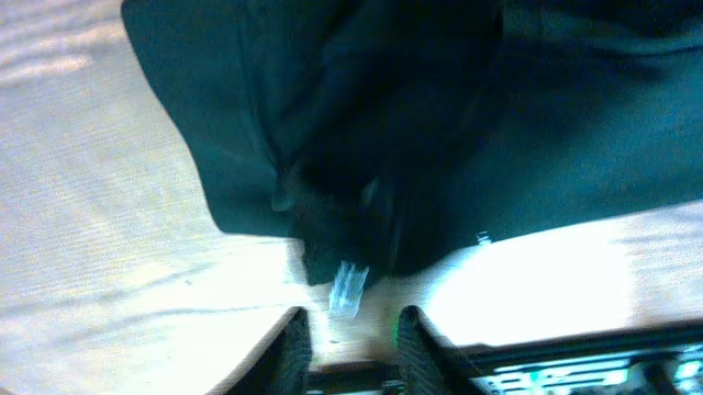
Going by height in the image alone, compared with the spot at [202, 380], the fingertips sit higher.
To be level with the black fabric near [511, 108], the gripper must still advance 15.2cm.
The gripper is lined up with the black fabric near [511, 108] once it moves 9.8cm right and 2.5cm up.
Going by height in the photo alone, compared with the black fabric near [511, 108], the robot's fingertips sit lower.
